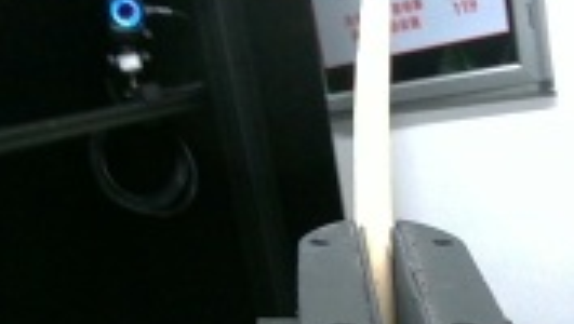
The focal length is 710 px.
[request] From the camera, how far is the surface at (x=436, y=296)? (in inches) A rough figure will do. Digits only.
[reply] 3
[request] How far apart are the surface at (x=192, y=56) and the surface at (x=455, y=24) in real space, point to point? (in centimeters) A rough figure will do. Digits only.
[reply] 58
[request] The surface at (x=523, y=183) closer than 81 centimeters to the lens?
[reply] No
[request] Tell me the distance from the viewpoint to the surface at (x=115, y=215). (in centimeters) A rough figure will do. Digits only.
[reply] 151
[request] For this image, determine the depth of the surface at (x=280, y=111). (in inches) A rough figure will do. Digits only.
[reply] 64
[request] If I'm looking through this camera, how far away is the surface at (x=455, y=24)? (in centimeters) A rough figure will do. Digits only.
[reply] 150
